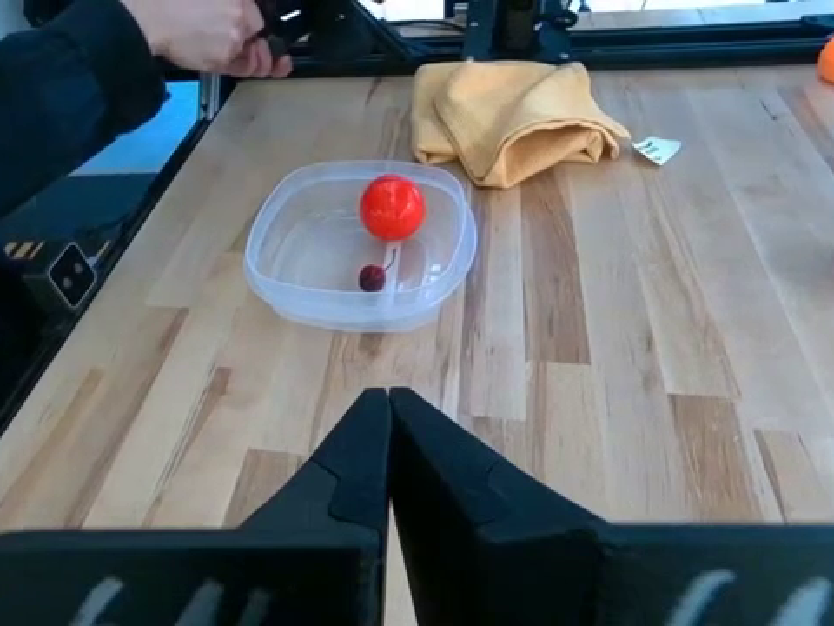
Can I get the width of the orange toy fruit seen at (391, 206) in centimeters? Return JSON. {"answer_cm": 5.2}
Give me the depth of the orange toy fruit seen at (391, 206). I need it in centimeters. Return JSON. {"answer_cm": 45.6}
